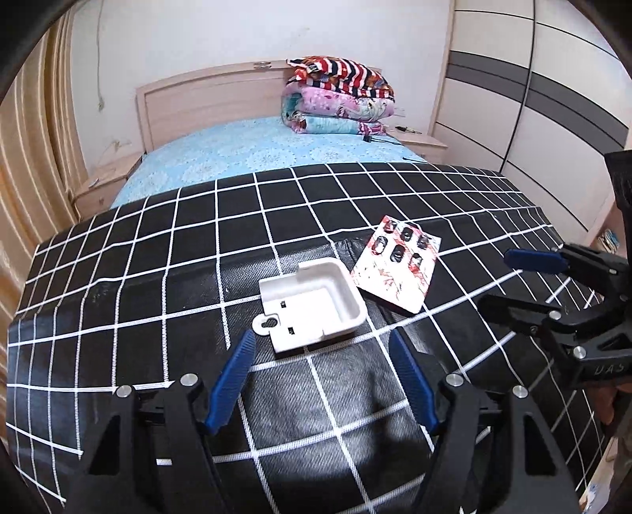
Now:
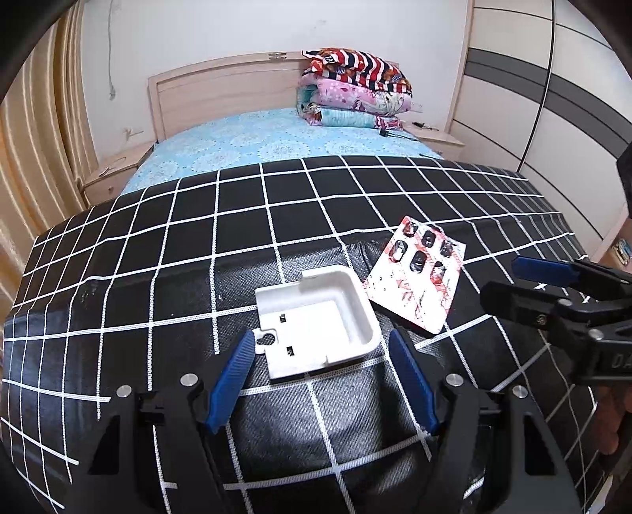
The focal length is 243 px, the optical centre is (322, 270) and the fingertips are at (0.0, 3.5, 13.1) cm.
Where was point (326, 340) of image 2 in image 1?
[321, 319]
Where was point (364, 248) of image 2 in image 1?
[350, 244]
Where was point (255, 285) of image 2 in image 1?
[258, 278]
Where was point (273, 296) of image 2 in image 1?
[274, 285]
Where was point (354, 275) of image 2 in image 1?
[342, 266]
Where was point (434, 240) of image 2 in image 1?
[412, 235]
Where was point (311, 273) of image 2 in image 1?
[306, 264]
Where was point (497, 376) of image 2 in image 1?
[476, 351]
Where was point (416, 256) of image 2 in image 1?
[395, 249]
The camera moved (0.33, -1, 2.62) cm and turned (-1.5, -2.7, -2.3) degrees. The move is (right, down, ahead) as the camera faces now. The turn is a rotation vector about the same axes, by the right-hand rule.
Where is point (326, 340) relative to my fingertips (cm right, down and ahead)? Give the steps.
Same point in image 1: (321, 319)
Lens distortion: small
With the camera's turn undone = (321, 319) rotated by (1.5, 2.7, 2.3) degrees = (331, 313)
Parallax in y = 313 - 340 = -27 px
Pixels from centre = 313 - 270 = 43 px
Depth = (focal length * move down - pixels from centre * move ahead) / parallax = (243 * (-1) - 43 * 2.62) / (-27) = (-243 - 112.66) / (-27) = -355.66 / (-27) = 13.2 cm
Right of the camera = (x - centre x) * depth / focal length = (326 - 322) * 13.2 / 243 = 0.2 cm
Down from the camera = (y - centre y) * depth / focal length = (340 - 270) * 13.2 / 243 = 3.8 cm
From the fingertips = (right, down, depth) - fingertips = (0.2, 3.8, 13.2) - (0.0, 3.5, 13.1) = (0.2, 0.3, 0.1) cm
Is that point where the fingertips would close? yes
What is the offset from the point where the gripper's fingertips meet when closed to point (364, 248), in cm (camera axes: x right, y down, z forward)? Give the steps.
Same point in image 1: (350, 244)
Lens distortion: small
With the camera's turn undone = (350, 244) rotated by (1.5, 2.7, 2.3) degrees = (363, 239)
Parallax in y = 239 - 248 = -9 px, too small to triangulate
Depth ≈ 18.3 cm
Right of the camera = (x - centre x) * depth / focal length = (364 - 322) * 18.3 / 243 = 3.2 cm
Down from the camera = (y - centre y) * depth / focal length = (248 - 270) * 18.3 / 243 = -1.7 cm
From the fingertips = (right, down, depth) - fingertips = (3.2, -1.7, 18.3) - (0.0, 3.5, 13.1) = (3.2, -5.2, 5.2) cm
Is that point where the fingertips would close? no
